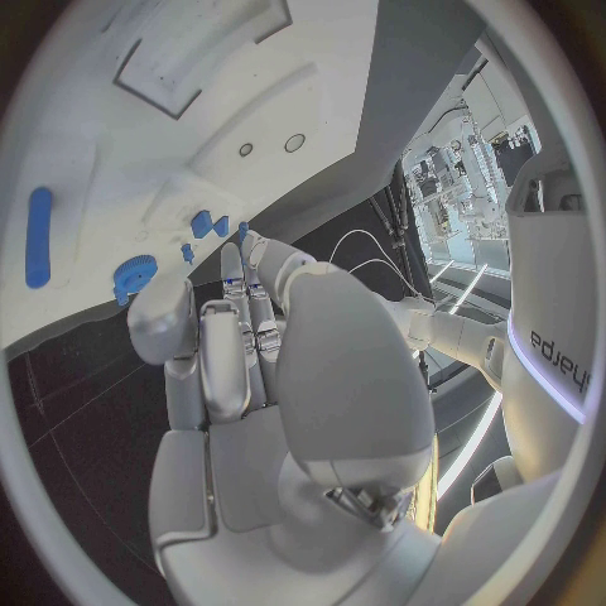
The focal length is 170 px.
Of the spot at 278,154 and the spot at 404,211, which lies nearer to the camera?

the spot at 278,154

farther from camera: the spot at 421,190 or the spot at 364,187?

the spot at 421,190

Would you say the spot at 429,187 is behind the spot at 325,197, depth-wise, from the camera's view? Write 1 for yes and 0 for no.

1

What's the depth to the spot at 333,226?

64.8 centimetres

How far would I have to move to get from the spot at 333,226 to the spot at 421,190 in a straight line?

380.9 centimetres

